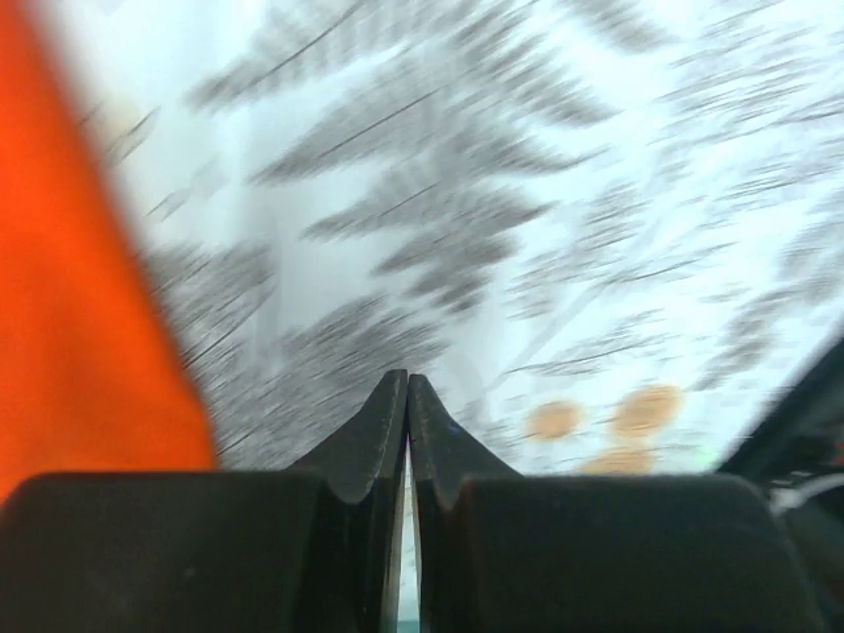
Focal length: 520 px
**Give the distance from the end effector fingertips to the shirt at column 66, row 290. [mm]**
89 millimetres

